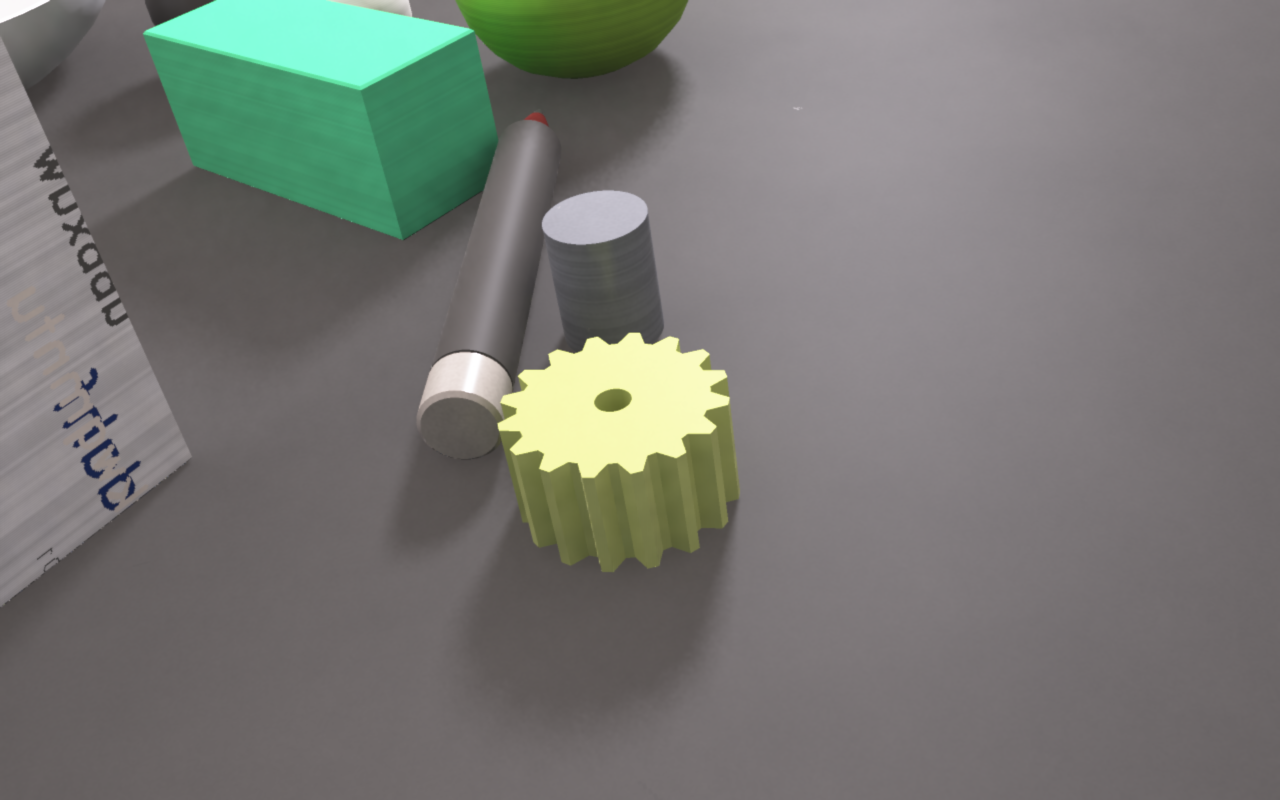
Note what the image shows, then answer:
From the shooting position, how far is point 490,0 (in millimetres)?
368

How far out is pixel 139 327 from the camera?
0.32 metres

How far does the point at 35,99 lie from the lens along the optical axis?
1.497 feet

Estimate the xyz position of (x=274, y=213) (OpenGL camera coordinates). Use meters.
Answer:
(-0.104, 0.053, -0.356)

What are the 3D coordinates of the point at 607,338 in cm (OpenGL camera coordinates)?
(-0.7, 1.3, -27.4)

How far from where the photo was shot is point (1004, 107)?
0.35 meters

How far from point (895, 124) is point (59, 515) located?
0.768ft

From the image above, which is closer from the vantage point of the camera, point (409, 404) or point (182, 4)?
point (409, 404)

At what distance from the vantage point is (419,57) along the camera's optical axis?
318 millimetres

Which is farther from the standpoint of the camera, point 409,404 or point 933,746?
point 409,404

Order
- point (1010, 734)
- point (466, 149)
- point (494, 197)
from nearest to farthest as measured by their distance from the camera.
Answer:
point (1010, 734) < point (494, 197) < point (466, 149)

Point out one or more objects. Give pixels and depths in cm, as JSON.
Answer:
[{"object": "block", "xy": [332, 106], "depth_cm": 31.9}, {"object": "gear", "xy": [621, 450], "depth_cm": 21.5}]

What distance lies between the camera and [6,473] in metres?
0.23

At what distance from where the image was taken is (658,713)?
0.20 m

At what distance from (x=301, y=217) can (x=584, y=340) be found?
4.68 inches

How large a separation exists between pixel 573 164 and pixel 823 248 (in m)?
0.09

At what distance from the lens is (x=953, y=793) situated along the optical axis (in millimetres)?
180

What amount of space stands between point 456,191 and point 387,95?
37 millimetres
